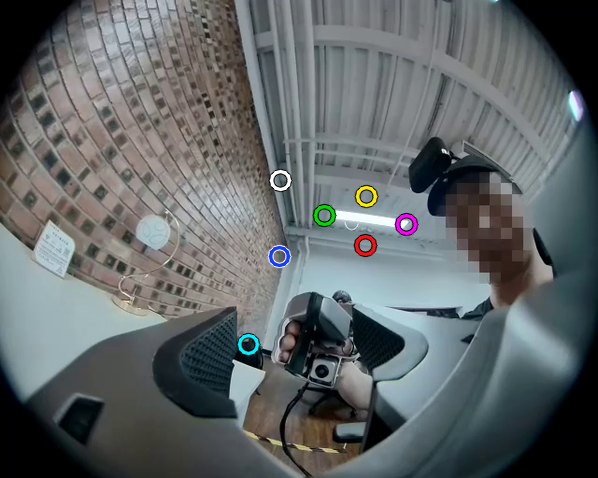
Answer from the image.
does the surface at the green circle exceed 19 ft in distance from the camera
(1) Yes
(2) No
(2)
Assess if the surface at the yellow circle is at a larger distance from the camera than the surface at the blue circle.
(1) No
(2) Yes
(1)
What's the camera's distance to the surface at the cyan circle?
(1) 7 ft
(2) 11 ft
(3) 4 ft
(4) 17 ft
(3)
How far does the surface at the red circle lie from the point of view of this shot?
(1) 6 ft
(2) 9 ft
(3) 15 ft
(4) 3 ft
(2)
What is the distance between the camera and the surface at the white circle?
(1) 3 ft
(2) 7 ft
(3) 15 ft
(2)
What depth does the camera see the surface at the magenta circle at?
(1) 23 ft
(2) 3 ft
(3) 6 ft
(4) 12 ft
(3)
